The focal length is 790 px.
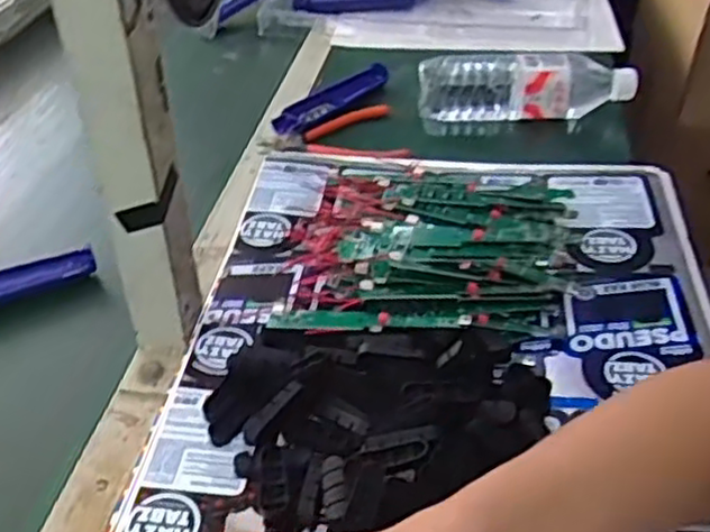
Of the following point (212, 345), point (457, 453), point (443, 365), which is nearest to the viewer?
point (457, 453)

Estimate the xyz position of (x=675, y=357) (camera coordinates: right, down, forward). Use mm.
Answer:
(224, 64, 551)

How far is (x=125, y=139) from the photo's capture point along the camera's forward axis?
472mm

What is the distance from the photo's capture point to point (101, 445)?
0.514 m

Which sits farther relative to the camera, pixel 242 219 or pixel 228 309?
pixel 242 219

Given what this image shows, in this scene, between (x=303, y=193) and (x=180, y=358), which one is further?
(x=303, y=193)

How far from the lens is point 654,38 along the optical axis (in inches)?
56.67

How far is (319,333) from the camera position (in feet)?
1.780

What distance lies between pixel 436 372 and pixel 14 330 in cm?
34.8

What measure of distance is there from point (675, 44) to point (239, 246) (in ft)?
3.642

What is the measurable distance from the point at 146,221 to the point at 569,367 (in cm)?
30.1

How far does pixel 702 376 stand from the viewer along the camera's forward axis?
42.6cm

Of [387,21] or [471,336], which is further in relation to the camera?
[387,21]

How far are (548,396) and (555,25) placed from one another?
0.645m

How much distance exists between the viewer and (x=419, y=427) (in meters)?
0.468

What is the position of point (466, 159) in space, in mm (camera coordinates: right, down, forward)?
(107, -102, 757)

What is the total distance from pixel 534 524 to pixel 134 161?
30.7 centimetres

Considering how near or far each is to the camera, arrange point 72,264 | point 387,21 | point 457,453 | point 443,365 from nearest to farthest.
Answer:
1. point 457,453
2. point 443,365
3. point 72,264
4. point 387,21

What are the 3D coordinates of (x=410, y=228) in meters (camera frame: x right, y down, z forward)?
(0.042, -0.029, 0.602)

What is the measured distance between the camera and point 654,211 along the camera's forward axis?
0.684m

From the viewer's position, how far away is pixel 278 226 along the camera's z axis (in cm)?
67.4

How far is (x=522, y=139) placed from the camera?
2.678 feet

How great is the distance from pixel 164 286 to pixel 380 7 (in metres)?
0.644
